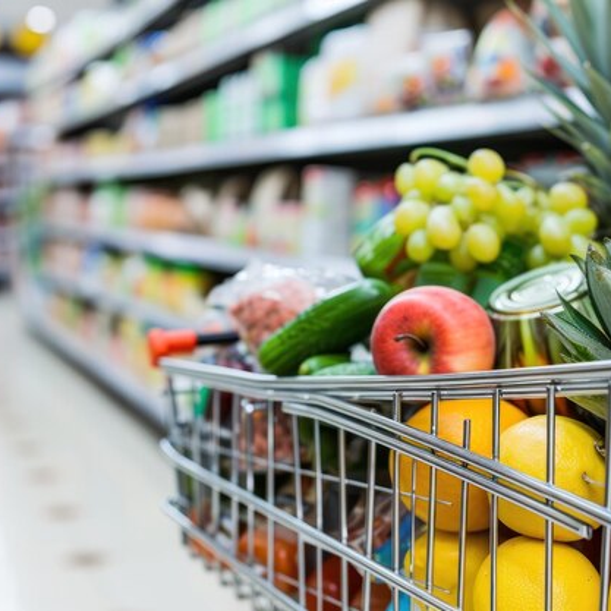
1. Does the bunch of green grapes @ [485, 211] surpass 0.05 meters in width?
Yes.
